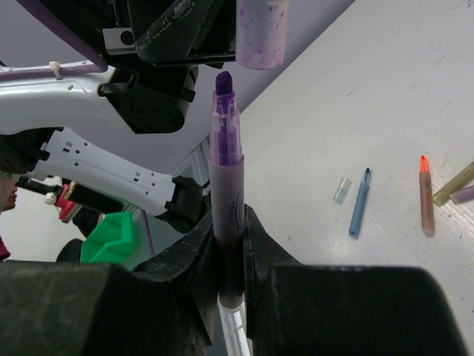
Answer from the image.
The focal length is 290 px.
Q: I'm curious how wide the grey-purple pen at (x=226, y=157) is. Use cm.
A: 1
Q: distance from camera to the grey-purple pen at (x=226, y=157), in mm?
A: 89
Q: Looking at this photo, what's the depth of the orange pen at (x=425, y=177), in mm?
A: 371
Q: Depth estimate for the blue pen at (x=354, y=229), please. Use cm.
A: 40
